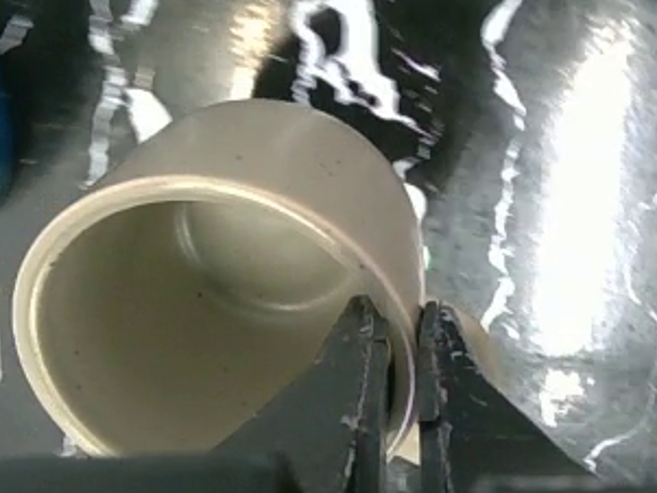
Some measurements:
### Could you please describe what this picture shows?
A dark two-fingered gripper is holding the rim of a beige cup that lies tipped over on a shiny, reflective metallic surface.

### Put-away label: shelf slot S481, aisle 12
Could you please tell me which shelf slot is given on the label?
Shelf slot S481

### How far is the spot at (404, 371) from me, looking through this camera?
13.2 cm

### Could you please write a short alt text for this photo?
Gripper fingers pinching the rim of a beige cup on a shiny surface.

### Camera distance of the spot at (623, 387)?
23.3 cm

